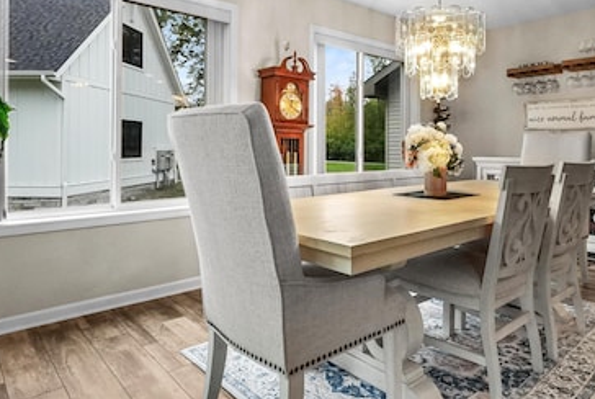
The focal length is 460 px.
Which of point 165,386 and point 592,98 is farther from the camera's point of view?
point 592,98

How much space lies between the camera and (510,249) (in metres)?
1.82

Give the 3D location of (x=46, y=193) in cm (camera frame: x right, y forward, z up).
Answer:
(-154, 310, 6)

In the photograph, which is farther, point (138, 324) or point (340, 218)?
point (138, 324)

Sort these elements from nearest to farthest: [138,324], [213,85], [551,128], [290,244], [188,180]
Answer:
[290,244] → [188,180] → [138,324] → [213,85] → [551,128]

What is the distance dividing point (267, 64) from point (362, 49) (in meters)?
1.23

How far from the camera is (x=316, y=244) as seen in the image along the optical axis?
1515 millimetres

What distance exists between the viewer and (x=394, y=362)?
1755mm

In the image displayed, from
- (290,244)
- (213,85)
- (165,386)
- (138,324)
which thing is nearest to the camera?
(290,244)

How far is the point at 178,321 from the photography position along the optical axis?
294 cm

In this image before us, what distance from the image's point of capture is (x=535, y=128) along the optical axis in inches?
179

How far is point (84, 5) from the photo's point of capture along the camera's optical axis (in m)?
3.06

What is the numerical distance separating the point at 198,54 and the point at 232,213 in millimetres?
2493

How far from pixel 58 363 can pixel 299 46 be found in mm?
2827

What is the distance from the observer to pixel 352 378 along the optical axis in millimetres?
2158

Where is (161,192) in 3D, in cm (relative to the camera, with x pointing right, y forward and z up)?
(-99, 358, 7)

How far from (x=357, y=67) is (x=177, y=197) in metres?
2.21

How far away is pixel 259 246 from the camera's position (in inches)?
54.4

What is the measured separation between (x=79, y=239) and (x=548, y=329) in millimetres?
2704

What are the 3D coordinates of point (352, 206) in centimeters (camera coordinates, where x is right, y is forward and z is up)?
(28, 228, -3)

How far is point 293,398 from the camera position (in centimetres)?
145

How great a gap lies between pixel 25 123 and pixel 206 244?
197 cm

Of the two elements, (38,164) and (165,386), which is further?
(38,164)
